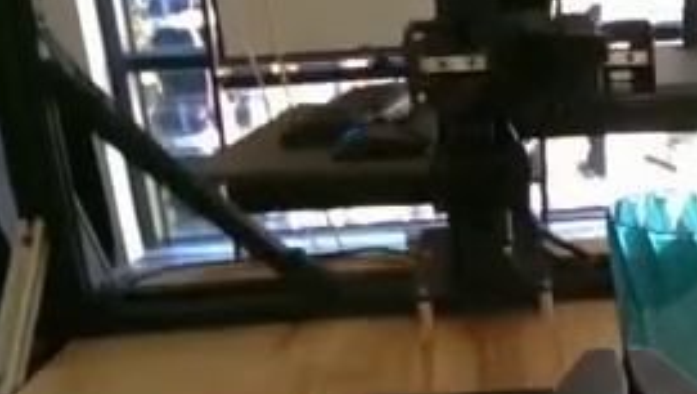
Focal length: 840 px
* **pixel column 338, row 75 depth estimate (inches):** 125.8
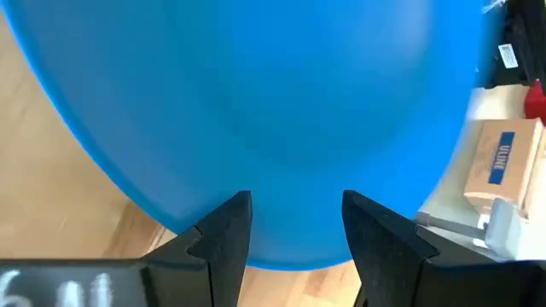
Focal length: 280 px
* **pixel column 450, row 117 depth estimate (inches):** 7.1
